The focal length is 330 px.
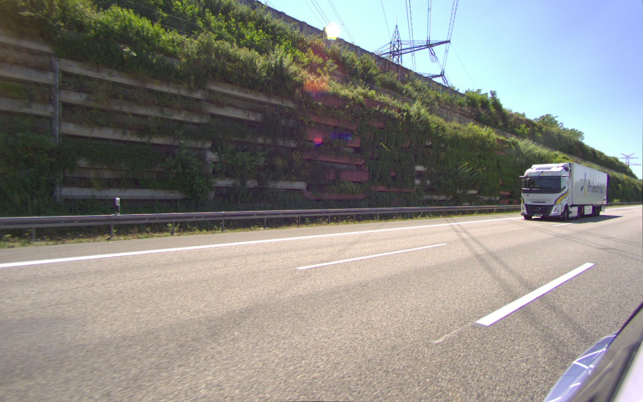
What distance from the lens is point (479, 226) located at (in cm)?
1629

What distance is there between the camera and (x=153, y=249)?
8.77 meters

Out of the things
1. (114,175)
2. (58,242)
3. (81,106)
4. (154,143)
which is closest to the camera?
(58,242)

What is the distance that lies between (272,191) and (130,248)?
10449mm

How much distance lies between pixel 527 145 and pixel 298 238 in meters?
46.9

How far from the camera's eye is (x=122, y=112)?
1498 centimetres

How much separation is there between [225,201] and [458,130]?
26.9m

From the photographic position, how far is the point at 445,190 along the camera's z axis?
30.9 m

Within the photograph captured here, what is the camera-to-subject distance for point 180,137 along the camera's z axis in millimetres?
15423

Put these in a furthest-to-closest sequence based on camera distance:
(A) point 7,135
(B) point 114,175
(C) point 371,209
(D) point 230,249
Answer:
(C) point 371,209 → (B) point 114,175 → (A) point 7,135 → (D) point 230,249

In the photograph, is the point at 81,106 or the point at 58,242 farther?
the point at 81,106

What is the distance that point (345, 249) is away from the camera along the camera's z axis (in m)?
9.19

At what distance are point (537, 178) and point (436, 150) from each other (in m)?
8.59

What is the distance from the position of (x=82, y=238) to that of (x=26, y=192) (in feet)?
11.6

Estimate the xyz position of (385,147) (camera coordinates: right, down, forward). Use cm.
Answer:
(543, -377, 2624)

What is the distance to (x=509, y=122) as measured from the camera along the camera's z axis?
5813 cm

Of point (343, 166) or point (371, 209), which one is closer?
point (371, 209)

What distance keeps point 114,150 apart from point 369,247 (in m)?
11.3

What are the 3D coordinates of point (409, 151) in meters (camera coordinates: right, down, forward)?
(7.78, -3.69, 27.91)

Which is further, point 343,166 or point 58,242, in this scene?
point 343,166

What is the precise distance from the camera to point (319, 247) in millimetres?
9476

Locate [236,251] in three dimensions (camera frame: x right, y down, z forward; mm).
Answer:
(-2107, 1359, 8722)

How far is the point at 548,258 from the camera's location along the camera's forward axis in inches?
321
